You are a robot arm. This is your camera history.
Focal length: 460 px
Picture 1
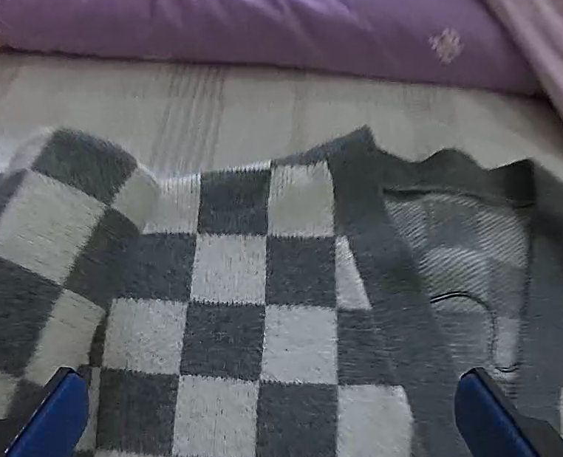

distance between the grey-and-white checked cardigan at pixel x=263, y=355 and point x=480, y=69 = 14 in.
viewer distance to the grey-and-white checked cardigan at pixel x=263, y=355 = 11 in.
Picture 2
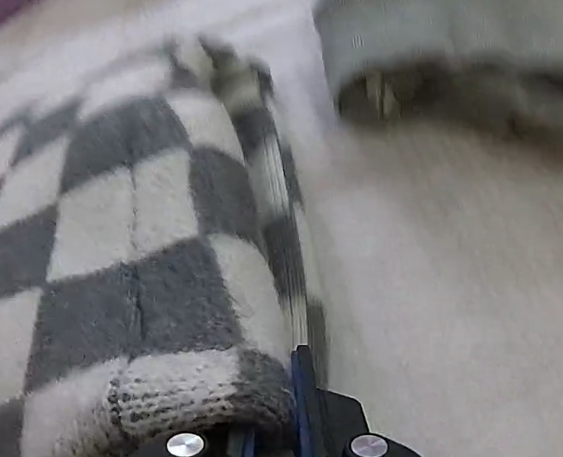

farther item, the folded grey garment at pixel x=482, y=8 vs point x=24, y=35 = Point x=24, y=35.
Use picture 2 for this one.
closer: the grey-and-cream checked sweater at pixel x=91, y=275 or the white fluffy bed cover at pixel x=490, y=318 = The grey-and-cream checked sweater.
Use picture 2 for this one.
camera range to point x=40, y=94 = 16 in.
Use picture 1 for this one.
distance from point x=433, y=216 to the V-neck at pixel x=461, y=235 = 1 in.
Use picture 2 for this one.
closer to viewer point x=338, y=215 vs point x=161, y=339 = Point x=161, y=339.
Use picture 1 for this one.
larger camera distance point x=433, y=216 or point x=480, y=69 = Point x=480, y=69.
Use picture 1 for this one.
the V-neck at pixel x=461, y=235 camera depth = 13 in.
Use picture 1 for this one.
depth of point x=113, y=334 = 10 in.
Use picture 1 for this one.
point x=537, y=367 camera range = 11 in.
